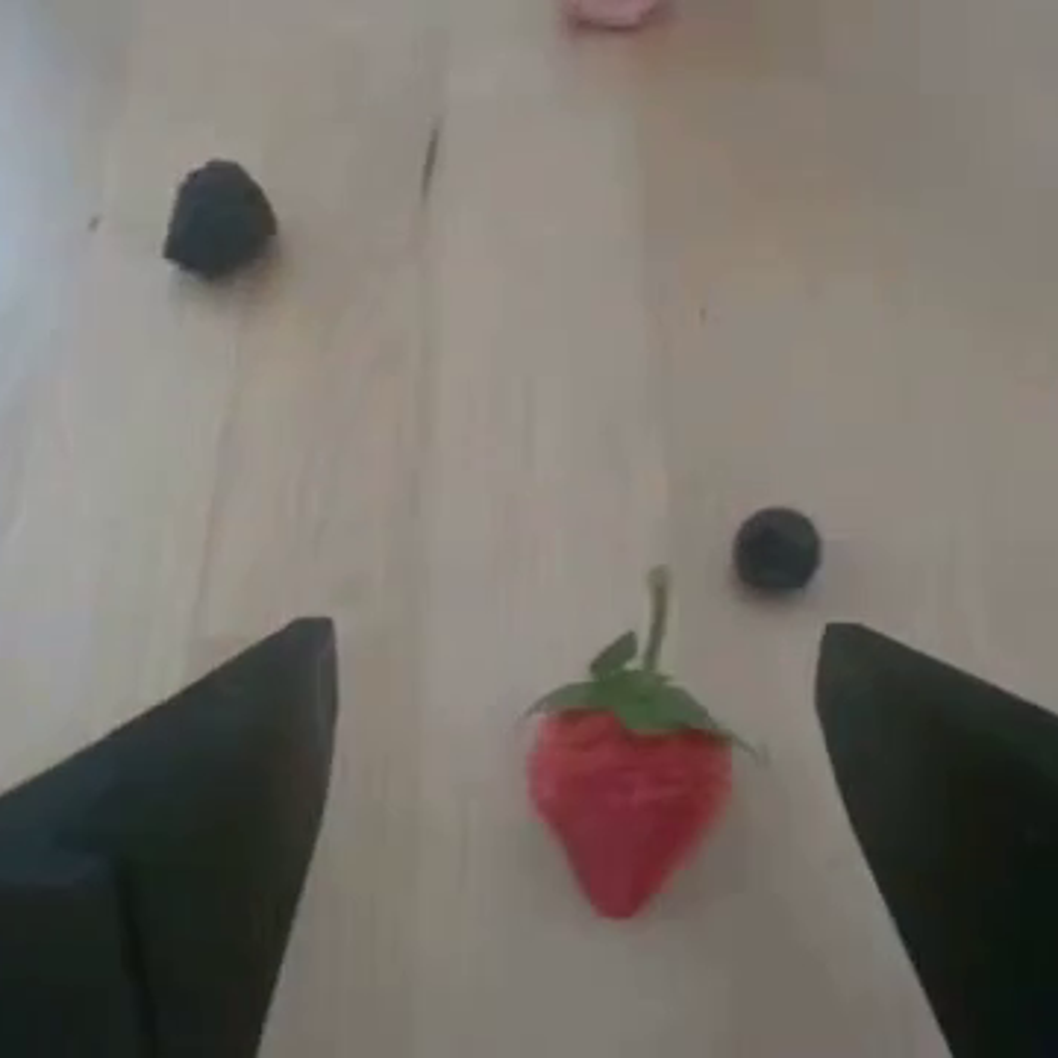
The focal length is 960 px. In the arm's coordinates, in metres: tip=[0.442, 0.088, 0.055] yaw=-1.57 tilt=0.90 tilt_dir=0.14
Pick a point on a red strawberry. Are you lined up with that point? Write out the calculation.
Red strawberry: at (630, 800)
Going straight down, the gripper lands at: (611, 771)
Error right in the picture ≈ 0.002 m
Error up in the picture ≈ -0.004 m
Picture right, in the arm's axes = (cos(yaw), sin(yaw)) = (cos(-1.57), sin(-1.57)) = (0.001, -1.000)
Picture up, in the arm's axes = (-sin(yaw), cos(yaw)) = (1.000, 0.001)
Move = error right × picture right + error up × picture up = 0.002 × (0.001, -1.000) + (-0.004) × (1.000, 0.001) = (-0.004, -0.002) m
Goal = tip + move = (0.442, 0.088) + (-0.004, -0.002) = (0.438, 0.086) m
Distance to move = √((-0.004)² + (-0.002)²) = 0.004 m
Lined up (within 0.02 m)? 0.004 < 0.02, so yes
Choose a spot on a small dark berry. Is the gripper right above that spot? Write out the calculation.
Small dark berry: at (777, 551)
Going straight down, the gripper lands at: (611, 771)
Error right in the picture ≈ 0.029 m
Error up in the picture ≈ 0.042 m
Picture right, in the arm's axes = (cos(yaw), sin(yaw)) = (cos(-1.57), sin(-1.57)) = (0.001, -1.000)
Picture up, in the arm's axes = (-sin(yaw), cos(yaw)) = (1.000, 0.001)
Move = error right × picture right + error up × picture up = 0.029 × (0.001, -1.000) + 0.042 × (1.000, 0.001) = (0.042, -0.029) m
Goal = tip + move = (0.442, 0.088) + (0.042, -0.029) = (0.484, 0.059) m
Distance to move = √(0.042² + (-0.029)²) = 0.051 m
Lined up (within 0.02 m)? 0.051 ≥ 0.02, so no
